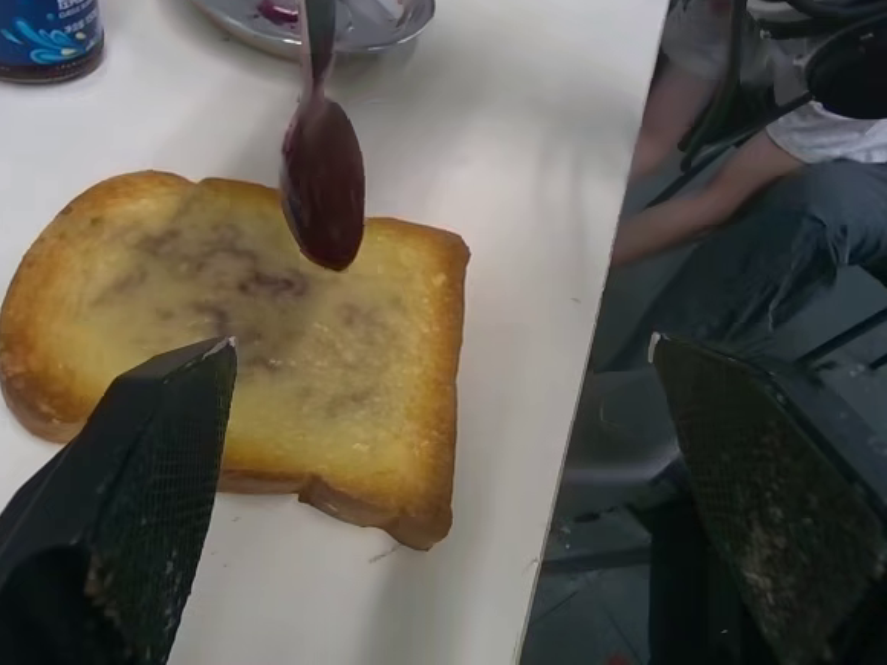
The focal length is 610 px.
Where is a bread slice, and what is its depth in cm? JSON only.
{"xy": [155, 263], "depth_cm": 19.3}
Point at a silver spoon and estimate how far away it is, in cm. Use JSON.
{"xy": [321, 182], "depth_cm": 12.4}
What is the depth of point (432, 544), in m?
0.172
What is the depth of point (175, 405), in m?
0.075
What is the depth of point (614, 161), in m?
0.322
